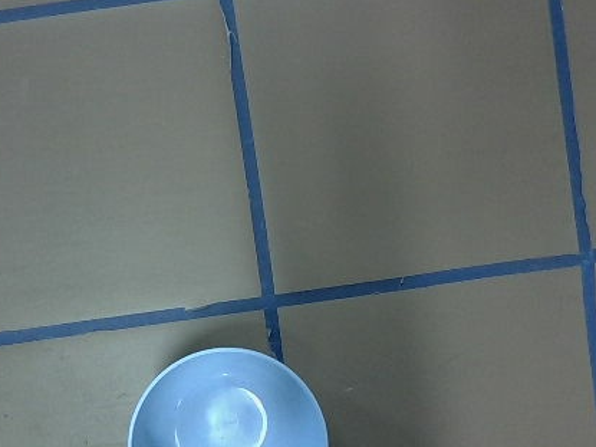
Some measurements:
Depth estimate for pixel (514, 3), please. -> Roughly 51.5 cm
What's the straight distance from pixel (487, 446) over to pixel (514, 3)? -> Roughly 33.5 cm
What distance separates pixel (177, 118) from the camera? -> Roughly 49.7 cm
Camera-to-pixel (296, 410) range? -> Roughly 48.1 cm
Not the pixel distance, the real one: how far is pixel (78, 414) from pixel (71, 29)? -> Roughly 29.0 cm
